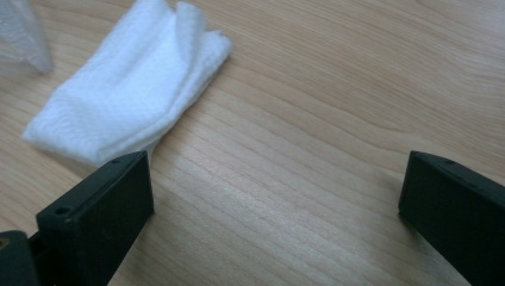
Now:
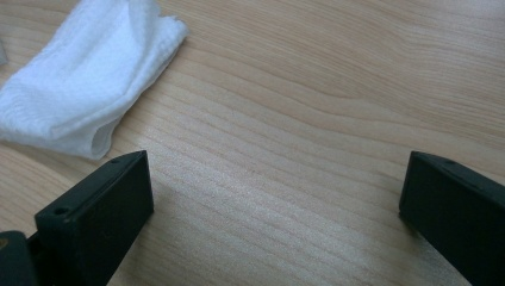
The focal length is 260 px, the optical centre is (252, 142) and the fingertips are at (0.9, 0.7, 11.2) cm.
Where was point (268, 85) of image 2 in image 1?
[314, 111]
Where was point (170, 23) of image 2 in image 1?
[216, 39]
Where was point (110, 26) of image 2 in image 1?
[155, 39]
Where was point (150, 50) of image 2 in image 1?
[195, 67]
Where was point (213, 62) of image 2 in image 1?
[257, 82]
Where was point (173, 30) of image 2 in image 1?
[218, 46]
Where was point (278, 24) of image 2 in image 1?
[325, 45]
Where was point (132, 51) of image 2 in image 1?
[176, 67]
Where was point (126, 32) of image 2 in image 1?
[171, 47]
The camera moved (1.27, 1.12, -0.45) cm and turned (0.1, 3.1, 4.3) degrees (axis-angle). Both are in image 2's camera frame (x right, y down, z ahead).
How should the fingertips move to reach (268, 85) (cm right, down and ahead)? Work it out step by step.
Match in image 1: (314, 111)
Lens distortion: small
Without the rotation = (314, 111) rotated by (-0.1, -3.1, -4.3) degrees = (297, 108)
Disparity in x = 297 - 268 = 29 px
Pixels from centre = 297 - 252 = 45 px
Depth = (focal length × move right - pixels from centre × move ahead) / disparity = (260 × 1.27 - 45 × (-0.45)) / 29 = (330.2 - (-20.25)) / 29 = 350.45 / 29 = 12.1 cm
Right of the camera = (x - centre x) × depth / focal length = (268 - 252) × 12.1 / 260 = 0.7 cm
Down from the camera = (y - centre y) × depth / focal length = (85 - 142) × 12.1 / 260 = -2.7 cm
Offset = (right, down, depth) - fingertips = (0.7, -2.7, 12.1) - (0.9, 0.7, 11.2) = (-0.2, -3.4, 0.9) cm
Between the fingers? no
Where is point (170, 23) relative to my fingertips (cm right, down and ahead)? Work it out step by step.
Match in image 1: (216, 39)
Lens distortion: small
Without the rotation = (216, 39) rotated by (-0.1, -3.1, -4.3) degrees = (194, 42)
Disparity in x = 194 - 170 = 24 px
Pixels from centre = 194 - 252 = -58 px
Depth = (focal length × move right - pixels from centre × move ahead) / disparity = (260 × 1.27 - (-58) × (-0.45)) / 24 = (330.2 - 26.1) / 24 = 304.1 / 24 = 12.7 cm
Right of the camera = (x - centre x) × depth / focal length = (170 - 252) × 12.7 / 260 = -4.0 cm
Down from the camera = (y - centre y) × depth / focal length = (23 - 142) × 12.7 / 260 = -5.8 cm
Offset = (right, down, depth) - fingertips = (-4.0, -5.8, 12.7) - (0.9, 0.7, 11.2) = (-4.9, -6.5, 1.5) cm
Between the fingers? no
